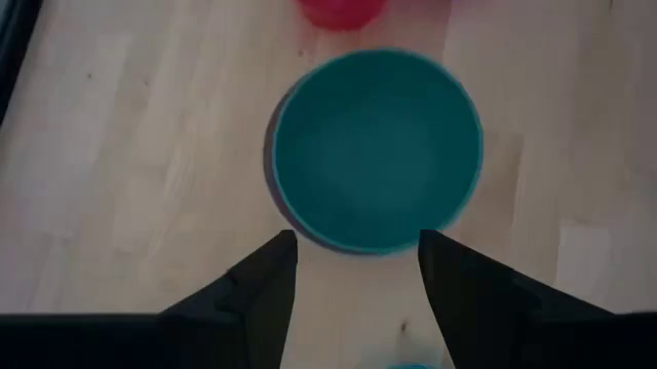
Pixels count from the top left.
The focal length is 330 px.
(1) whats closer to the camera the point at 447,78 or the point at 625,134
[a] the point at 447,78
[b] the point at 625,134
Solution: a
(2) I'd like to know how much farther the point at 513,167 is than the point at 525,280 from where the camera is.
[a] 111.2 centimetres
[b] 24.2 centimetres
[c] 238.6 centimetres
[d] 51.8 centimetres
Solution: b
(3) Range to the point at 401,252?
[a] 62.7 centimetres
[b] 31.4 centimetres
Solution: b
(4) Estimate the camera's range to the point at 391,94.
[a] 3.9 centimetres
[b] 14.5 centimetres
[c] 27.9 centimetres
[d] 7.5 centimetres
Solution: c
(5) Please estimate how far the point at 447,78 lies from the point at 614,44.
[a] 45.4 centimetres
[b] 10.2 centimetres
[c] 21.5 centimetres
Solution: c
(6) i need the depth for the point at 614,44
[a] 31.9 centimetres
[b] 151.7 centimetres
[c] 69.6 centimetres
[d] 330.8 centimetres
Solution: a
